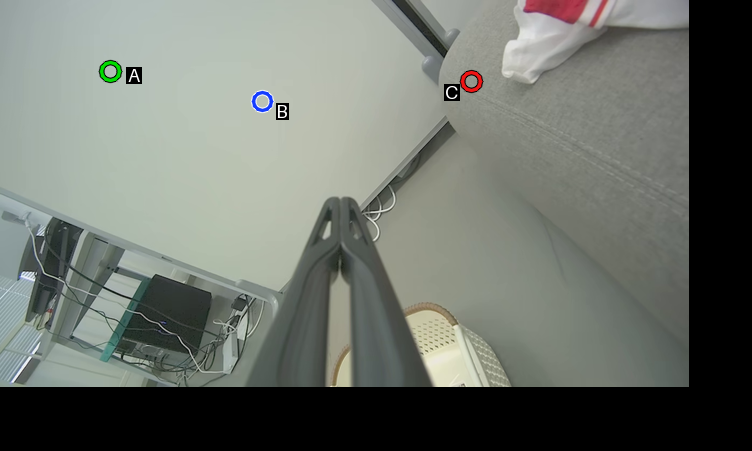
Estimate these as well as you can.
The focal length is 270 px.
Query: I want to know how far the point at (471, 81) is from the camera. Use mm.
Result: In this image, the depth of the point at (471, 81) is roughly 310 millimetres.
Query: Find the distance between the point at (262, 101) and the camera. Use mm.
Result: The camera depth at the point at (262, 101) is 657 millimetres.
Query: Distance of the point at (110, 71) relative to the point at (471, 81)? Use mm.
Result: A string stretched from the point at (471, 81) to the point at (110, 71) would measure 736 millimetres.
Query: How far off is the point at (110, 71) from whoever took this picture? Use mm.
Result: Looking through the camera, the point at (110, 71) is about 569 millimetres away.
